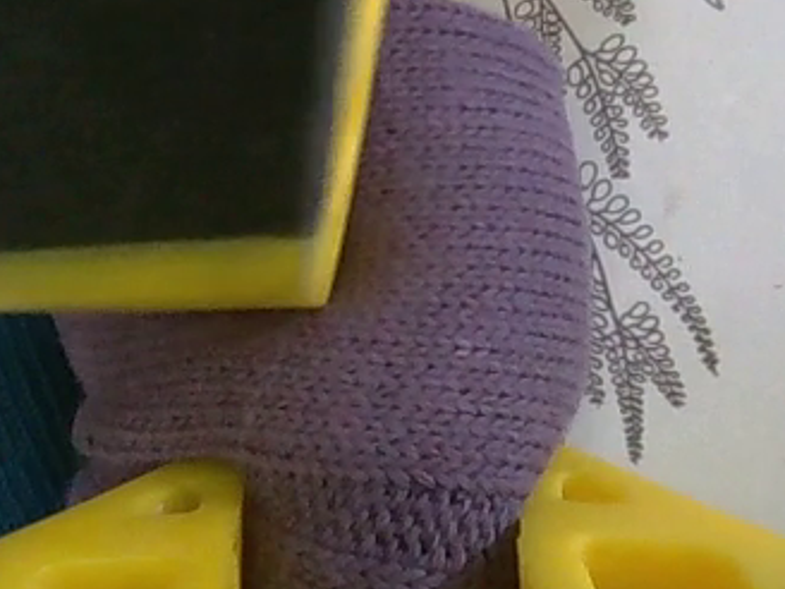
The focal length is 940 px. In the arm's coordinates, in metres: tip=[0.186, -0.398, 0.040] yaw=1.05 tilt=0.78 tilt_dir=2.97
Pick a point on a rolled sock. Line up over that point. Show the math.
Rolled sock: pixel (412, 300)
Spot straight below the gripper: (377, 498)
Offset right in the picture: about 0.009 m
Offset up in the picture: about 0.018 m
Picture right, in the arm's axes = (cos(yaw), sin(yaw)) = (cos(1.05), sin(1.05)) = (0.498, 0.867)
Picture up, in the arm's axes = (-sin(yaw), cos(yaw)) = (-0.867, 0.498)
Move = offset right * picture right + offset up * picture up = 0.009 * (0.498, 0.867) + 0.018 * (-0.867, 0.498) = (-0.011, 0.017) m
Target = tip + move = (0.186, -0.398) + (-0.011, 0.017) = (0.175, -0.381) m
Length of the move = sqrt((-0.011)^2 + 0.017^2) = 0.02025 m
Lined up before moving (within 0.02 m)? 0.02025 >= 0.02, so no
